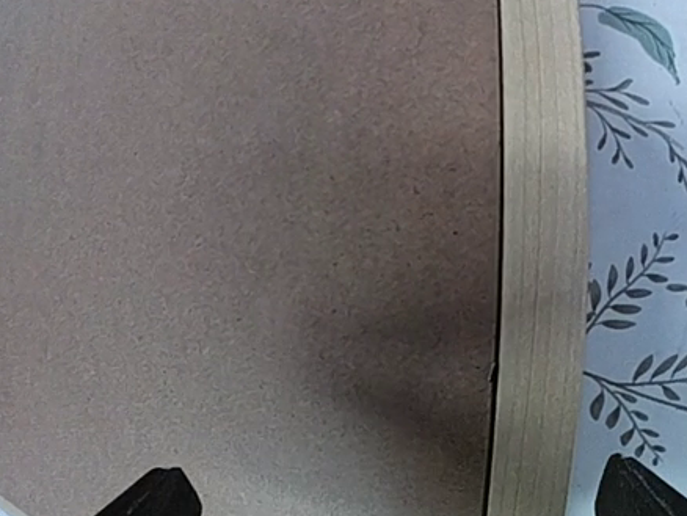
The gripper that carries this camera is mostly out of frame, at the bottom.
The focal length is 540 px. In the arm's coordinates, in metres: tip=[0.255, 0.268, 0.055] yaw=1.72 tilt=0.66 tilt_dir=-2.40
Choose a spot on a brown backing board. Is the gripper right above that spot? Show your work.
Brown backing board: pixel (217, 237)
Going straight down, the gripper lands at: (452, 443)
Gap right in the picture: about -0.074 m
Gap up in the picture: about 0.057 m
Picture right, in the arm's axes = (cos(yaw), sin(yaw)) = (cos(1.72), sin(1.72)) = (-0.149, 0.989)
Picture up, in the arm's axes = (-sin(yaw), cos(yaw)) = (-0.989, -0.149)
Move = gap right * picture right + gap up * picture up = -0.074 * (-0.149, 0.989) + 0.057 * (-0.989, -0.149) = (-0.045, -0.082) m
Target = tip + move = (0.255, 0.268) + (-0.045, -0.082) = (0.210, 0.186) m
Length of the move = sqrt((-0.045)^2 + (-0.082)^2) = 0.094 m
Lined up (within 0.02 m)? 0.094 >= 0.02, so no
